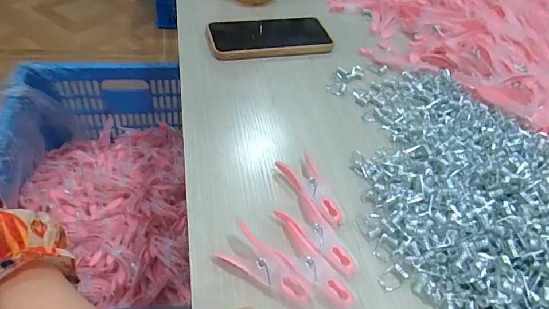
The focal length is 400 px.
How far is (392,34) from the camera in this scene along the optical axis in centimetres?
57.3

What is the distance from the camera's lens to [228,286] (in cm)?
30.1

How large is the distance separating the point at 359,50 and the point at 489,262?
0.316 meters

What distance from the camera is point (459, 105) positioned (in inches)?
17.87

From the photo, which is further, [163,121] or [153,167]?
[163,121]

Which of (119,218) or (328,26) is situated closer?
(328,26)

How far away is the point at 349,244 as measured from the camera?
33.1cm

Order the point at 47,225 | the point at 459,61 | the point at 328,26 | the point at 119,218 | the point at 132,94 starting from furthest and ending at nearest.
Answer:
the point at 132,94, the point at 119,218, the point at 328,26, the point at 459,61, the point at 47,225

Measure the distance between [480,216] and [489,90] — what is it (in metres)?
0.200

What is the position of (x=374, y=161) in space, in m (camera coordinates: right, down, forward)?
(0.097, 0.007, 0.395)

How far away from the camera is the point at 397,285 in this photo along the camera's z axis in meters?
0.317

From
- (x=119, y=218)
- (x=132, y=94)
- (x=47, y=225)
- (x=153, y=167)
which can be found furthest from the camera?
(x=132, y=94)

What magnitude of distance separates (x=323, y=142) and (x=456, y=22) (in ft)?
0.940

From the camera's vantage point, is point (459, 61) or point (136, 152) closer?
point (459, 61)

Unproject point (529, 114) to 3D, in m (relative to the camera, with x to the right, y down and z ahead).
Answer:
(0.273, -0.043, 0.442)

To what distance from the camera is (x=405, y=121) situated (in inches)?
17.32

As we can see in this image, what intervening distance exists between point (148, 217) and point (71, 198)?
0.160 m

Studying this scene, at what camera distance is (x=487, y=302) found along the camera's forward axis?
0.974 ft

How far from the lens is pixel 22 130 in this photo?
2.783ft

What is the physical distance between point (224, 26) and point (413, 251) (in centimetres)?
36.6

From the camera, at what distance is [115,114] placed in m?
1.085

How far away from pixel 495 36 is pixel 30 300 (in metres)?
0.558

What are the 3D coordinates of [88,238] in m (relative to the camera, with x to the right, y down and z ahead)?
(-0.344, 0.155, 0.735)
